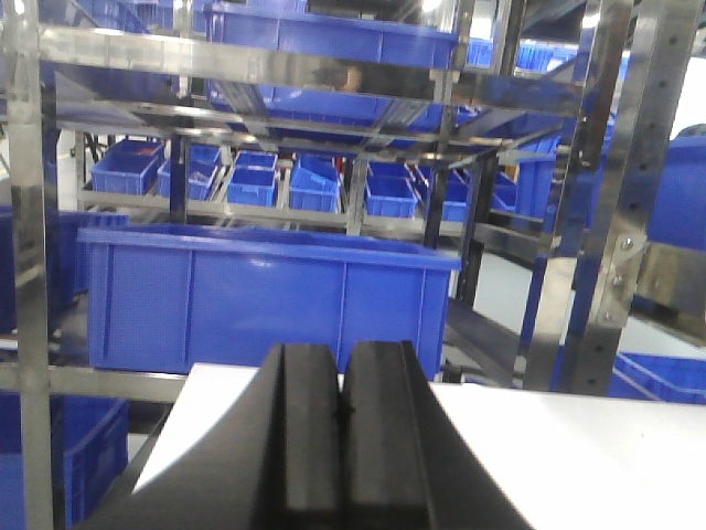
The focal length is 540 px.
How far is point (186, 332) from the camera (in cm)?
66.5
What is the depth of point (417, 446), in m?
0.081
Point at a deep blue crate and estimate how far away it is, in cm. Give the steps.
Position in the image: (332, 289)
Edge pixels: (90, 297), (446, 303)
Apparent size = sqrt((446 - 90)^2 + (303 - 297)^2) = 356 px
Real size: about 43.6 cm
Depth = focal length * real size / apparent size = 540 * 43.6 / 356 = 66.1 cm
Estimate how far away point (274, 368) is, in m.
0.102
